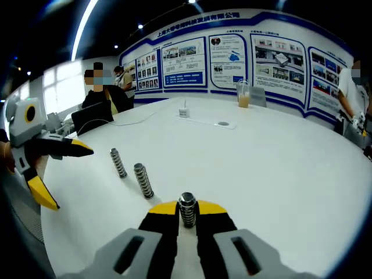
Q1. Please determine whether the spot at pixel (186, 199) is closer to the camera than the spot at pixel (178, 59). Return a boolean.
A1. True

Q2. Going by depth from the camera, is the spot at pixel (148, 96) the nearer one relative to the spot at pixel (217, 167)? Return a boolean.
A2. False

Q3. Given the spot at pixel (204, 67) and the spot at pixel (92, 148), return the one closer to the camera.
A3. spot at pixel (92, 148)

